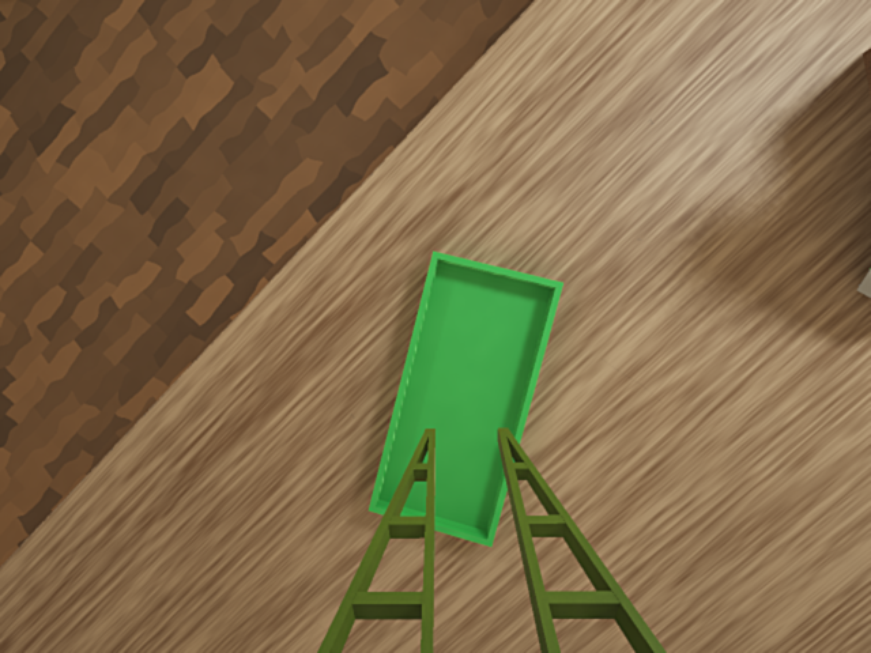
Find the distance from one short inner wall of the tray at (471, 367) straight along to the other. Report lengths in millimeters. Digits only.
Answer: 181
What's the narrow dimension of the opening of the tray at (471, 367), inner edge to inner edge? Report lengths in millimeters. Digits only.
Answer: 82
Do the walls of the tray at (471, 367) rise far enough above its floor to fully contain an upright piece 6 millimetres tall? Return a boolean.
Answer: true
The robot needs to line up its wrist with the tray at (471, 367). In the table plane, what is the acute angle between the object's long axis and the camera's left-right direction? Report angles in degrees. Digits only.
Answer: 76
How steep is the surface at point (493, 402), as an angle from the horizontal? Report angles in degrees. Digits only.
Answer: 0
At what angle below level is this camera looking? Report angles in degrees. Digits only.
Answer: 85
